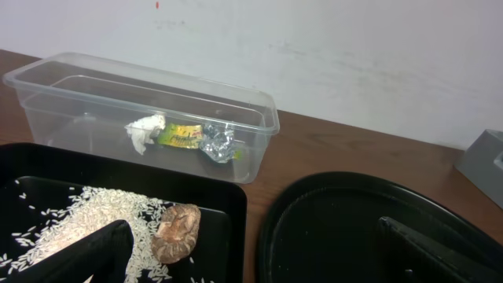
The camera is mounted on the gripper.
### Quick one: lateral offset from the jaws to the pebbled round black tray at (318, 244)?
Right by 7.9 centimeters

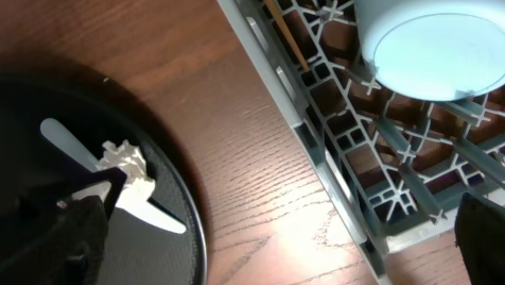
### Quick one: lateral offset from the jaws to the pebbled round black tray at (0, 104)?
Left by 27.8 centimeters

